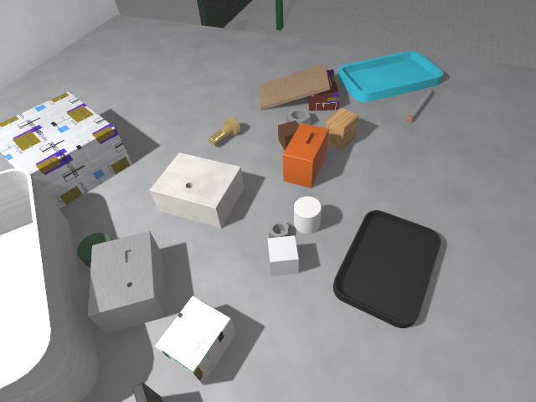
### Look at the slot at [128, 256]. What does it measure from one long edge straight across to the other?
0.3 inches.

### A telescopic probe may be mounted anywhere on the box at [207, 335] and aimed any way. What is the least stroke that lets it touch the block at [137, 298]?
1.2 inches.

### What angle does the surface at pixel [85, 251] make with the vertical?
90 deg.

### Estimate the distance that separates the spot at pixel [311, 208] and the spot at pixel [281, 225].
1.9 inches.

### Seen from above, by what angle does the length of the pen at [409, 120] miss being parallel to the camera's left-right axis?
54 deg.

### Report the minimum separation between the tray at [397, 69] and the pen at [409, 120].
0.5 inches.

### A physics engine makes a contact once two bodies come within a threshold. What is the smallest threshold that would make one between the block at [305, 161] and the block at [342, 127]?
1.0 inches.

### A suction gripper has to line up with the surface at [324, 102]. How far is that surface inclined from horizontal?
89 deg.

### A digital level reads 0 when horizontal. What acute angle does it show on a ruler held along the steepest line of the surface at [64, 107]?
0 deg.

